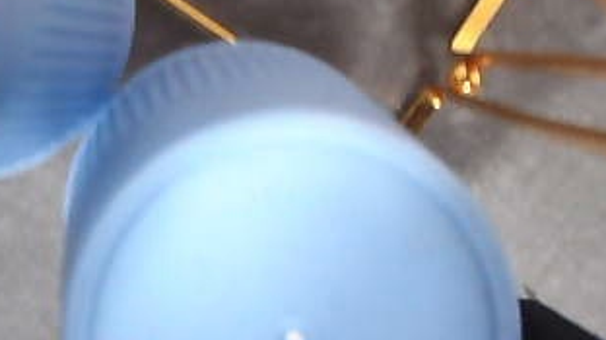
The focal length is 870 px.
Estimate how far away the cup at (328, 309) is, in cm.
10.4
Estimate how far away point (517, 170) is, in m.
0.253
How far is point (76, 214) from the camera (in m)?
0.117
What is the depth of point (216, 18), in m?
0.248
